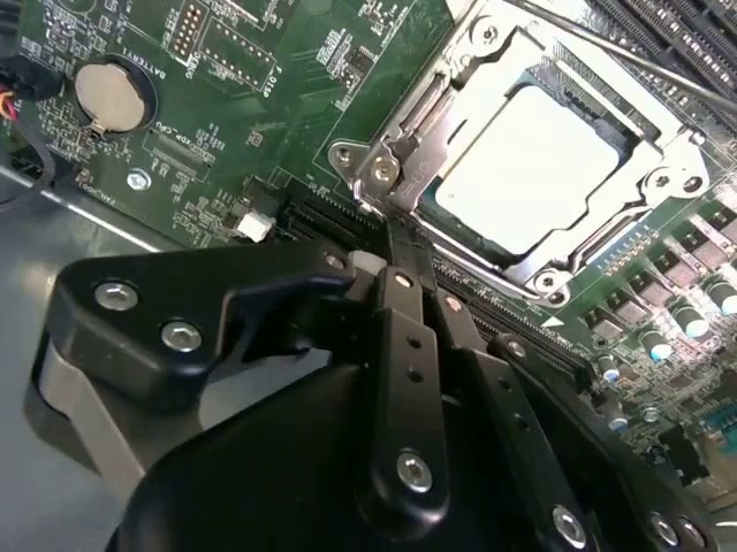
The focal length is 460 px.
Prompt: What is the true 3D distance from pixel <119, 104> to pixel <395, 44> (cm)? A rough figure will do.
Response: 8 centimeters

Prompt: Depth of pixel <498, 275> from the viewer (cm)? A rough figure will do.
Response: 16 centimeters

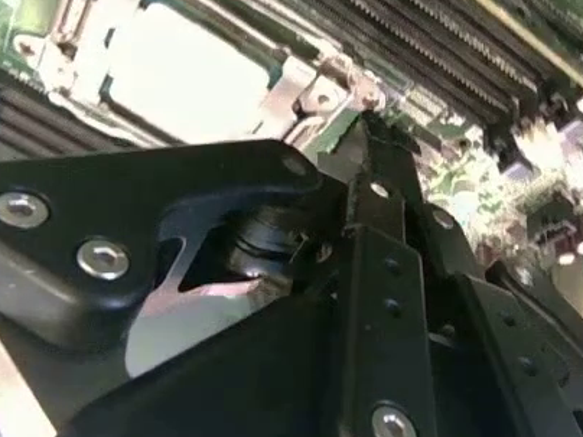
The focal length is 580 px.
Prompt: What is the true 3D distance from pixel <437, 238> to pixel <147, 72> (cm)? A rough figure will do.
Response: 10 centimeters

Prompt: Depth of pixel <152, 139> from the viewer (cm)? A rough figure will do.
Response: 19 centimeters

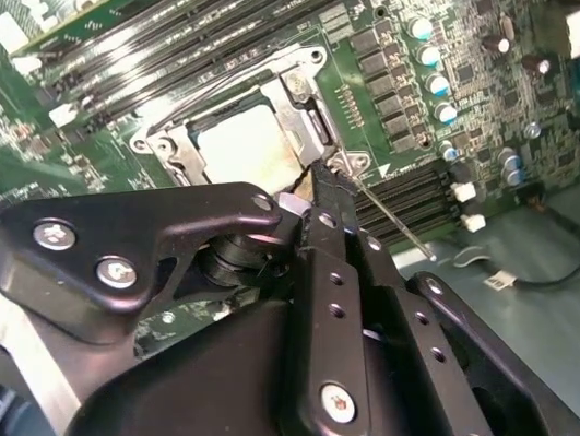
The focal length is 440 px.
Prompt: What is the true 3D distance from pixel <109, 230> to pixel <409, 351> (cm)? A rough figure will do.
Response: 6 centimeters

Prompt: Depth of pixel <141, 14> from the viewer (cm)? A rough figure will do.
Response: 18 centimeters

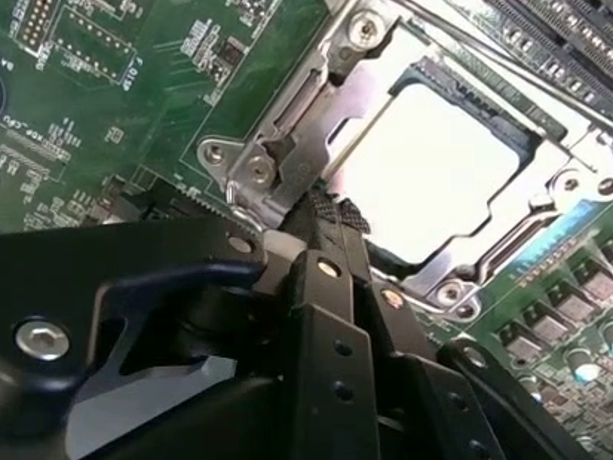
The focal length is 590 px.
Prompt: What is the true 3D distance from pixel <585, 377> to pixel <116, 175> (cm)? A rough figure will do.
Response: 16 centimeters

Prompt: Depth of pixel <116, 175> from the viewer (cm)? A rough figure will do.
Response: 17 centimeters

